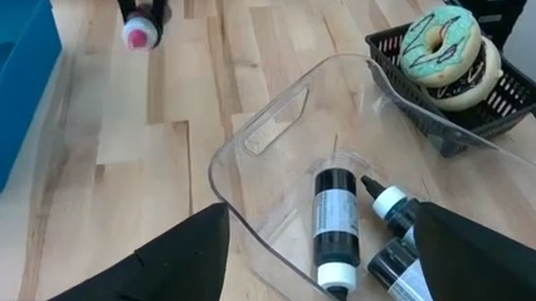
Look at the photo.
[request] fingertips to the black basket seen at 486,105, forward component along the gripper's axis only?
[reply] The black basket seen at 486,105 is 31.8 cm ahead.
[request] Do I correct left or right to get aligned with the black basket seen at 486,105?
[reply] I'm going with right.
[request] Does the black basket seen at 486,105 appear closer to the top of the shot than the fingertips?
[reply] Yes.
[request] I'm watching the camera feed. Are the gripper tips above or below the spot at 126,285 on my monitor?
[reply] The gripper tips appear above the spot at 126,285 in the picture.
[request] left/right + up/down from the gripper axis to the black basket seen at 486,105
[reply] It's 19.6 cm to the right and 4.9 cm down.
